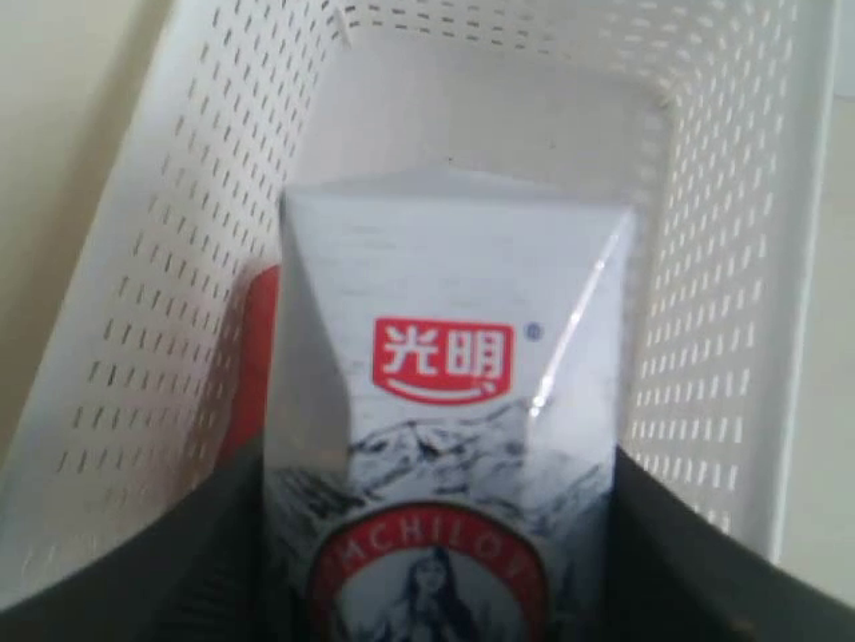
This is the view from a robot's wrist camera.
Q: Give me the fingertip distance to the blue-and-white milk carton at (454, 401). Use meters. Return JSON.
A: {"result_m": 0.047}
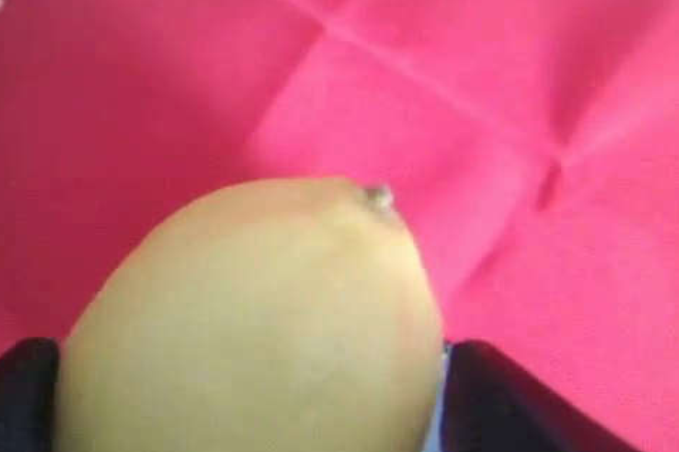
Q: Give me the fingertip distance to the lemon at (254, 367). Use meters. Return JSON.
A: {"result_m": 0.026}
